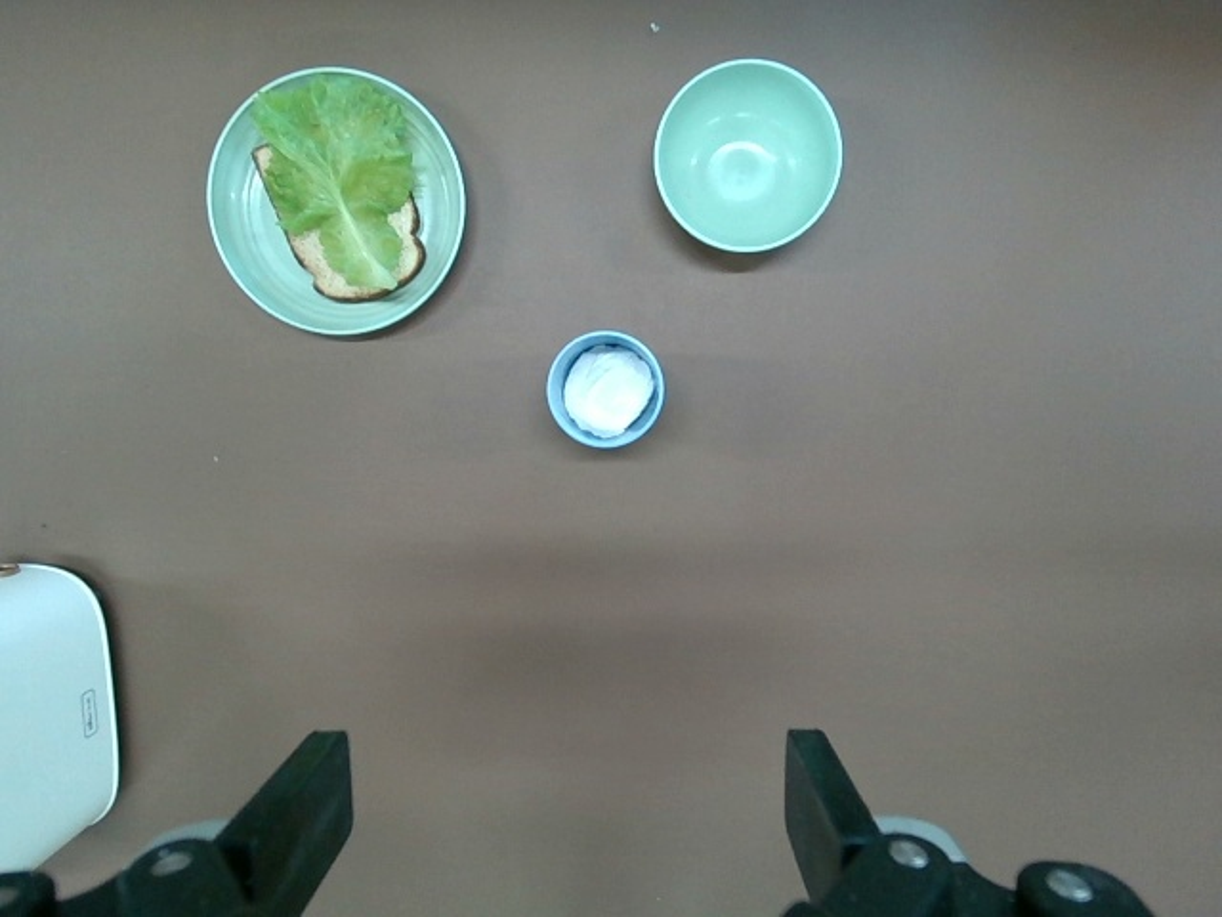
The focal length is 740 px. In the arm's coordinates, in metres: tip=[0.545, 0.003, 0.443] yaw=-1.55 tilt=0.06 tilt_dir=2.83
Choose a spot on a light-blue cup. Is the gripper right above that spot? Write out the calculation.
Light-blue cup: at (600, 339)
Where the gripper would land: (615, 464)
Error right in the image ≈ -0.008 m
Error up in the image ≈ 0.099 m
Image right, in the arm's axes = (cos(yaw), sin(yaw)) = (cos(-1.55), sin(-1.55)) = (0.021, -1.000)
Image up, in the arm's axes = (-sin(yaw), cos(yaw)) = (1.000, 0.021)
Move = error right · image right + error up · image up = -0.008 · (0.021, -1.000) + 0.099 · (1.000, 0.021) = (0.099, 0.010) m
Target = tip + move = (0.545, 0.003) + (0.099, 0.010) = (0.644, 0.013) m
Length of the move = √(0.099² + 0.010²) = 0.100 m
Lined up (within 0.02 m)? 0.100 ≥ 0.02, so no
